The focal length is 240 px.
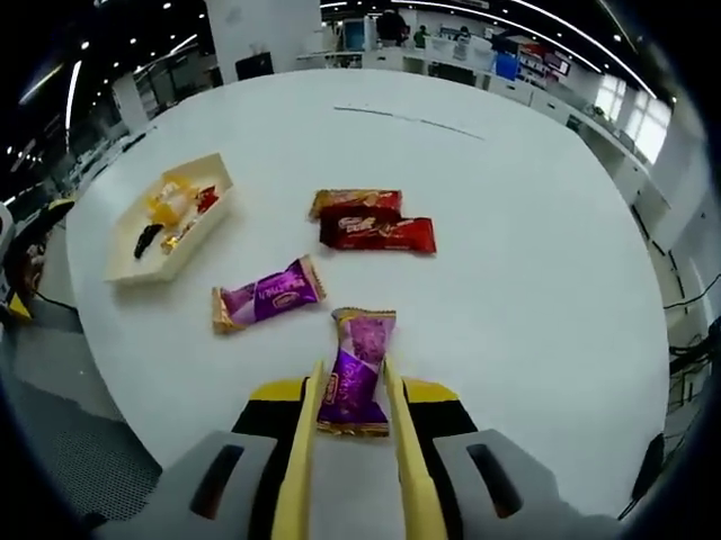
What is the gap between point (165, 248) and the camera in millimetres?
195

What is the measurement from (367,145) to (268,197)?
0.514 feet

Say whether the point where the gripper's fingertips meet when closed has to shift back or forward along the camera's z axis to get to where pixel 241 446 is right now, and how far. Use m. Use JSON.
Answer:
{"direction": "back", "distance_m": 0.077}

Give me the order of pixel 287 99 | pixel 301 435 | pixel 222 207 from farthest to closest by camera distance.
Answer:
pixel 287 99, pixel 222 207, pixel 301 435

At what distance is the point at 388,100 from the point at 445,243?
16.90 inches

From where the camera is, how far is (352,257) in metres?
0.193

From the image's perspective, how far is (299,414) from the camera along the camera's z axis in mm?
72

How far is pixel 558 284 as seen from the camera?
17.0 cm

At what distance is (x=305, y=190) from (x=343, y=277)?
12.0cm

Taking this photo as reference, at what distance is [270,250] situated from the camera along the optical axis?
20.0 centimetres

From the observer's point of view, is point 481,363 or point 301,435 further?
point 481,363

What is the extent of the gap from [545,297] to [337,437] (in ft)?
0.665

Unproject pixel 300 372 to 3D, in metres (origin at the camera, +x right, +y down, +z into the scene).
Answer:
(-0.037, 0.064, 0.144)

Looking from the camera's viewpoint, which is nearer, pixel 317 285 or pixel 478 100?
pixel 317 285

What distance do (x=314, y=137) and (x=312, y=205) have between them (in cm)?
17.4

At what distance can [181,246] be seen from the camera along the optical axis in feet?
0.572

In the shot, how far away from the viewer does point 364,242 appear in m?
0.193

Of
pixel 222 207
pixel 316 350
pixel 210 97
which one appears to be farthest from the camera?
pixel 210 97

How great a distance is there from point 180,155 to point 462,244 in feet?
1.779

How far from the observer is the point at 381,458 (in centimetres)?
11.3

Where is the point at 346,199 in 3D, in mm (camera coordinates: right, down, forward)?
(-9, -70, 214)

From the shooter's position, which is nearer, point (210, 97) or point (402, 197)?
point (402, 197)

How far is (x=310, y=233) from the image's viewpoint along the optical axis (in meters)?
0.209

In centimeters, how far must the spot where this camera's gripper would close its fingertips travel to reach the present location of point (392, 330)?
3.2

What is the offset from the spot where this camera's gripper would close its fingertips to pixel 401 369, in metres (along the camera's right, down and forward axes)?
(0.018, 0.006, 0.016)

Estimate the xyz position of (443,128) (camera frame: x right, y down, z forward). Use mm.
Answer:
(152, -256, 340)

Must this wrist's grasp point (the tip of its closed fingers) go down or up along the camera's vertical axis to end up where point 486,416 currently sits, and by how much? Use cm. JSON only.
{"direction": "down", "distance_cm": 3.9}
